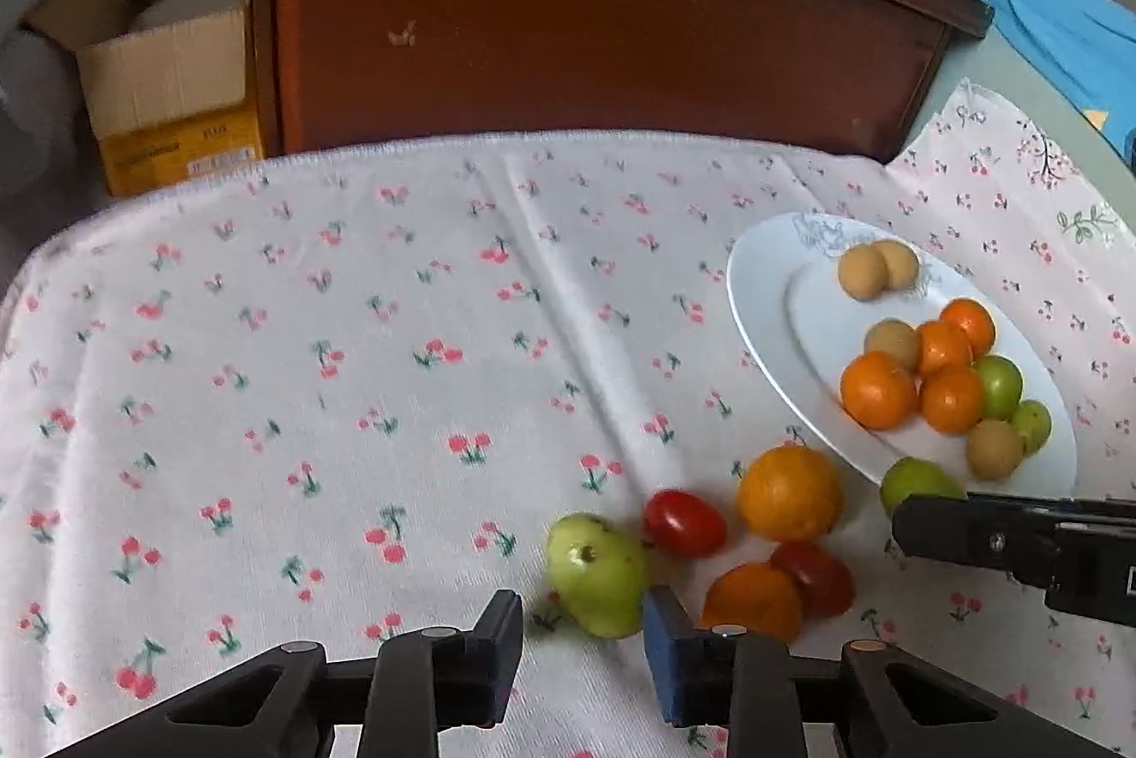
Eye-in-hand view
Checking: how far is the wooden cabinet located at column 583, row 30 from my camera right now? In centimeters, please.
Approximately 28.9 centimeters.

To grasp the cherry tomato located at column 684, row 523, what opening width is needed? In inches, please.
Approximately 0.8 inches.

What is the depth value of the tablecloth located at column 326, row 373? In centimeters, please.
Approximately 21.9 centimeters.

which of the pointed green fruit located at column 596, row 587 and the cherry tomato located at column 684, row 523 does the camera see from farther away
The cherry tomato.

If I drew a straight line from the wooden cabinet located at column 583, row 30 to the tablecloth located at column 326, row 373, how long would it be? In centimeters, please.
Approximately 22.9 centimeters.

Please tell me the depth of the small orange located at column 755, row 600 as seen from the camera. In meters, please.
Approximately 0.170 meters.

